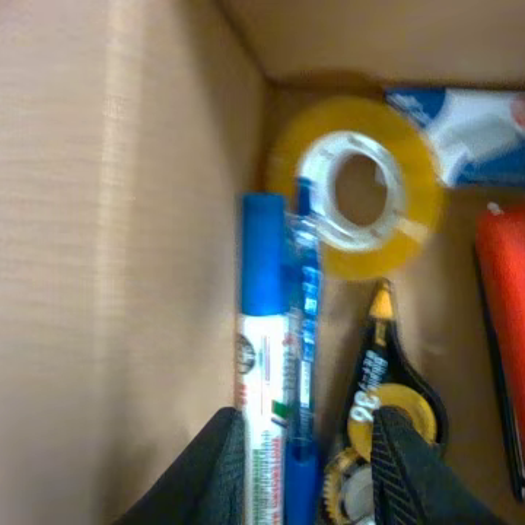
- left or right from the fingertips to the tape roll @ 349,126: right
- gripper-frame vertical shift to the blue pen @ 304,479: down by 2.6 inches
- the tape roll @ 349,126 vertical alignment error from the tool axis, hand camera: up by 1.8 inches
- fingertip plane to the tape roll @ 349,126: 3.1 inches
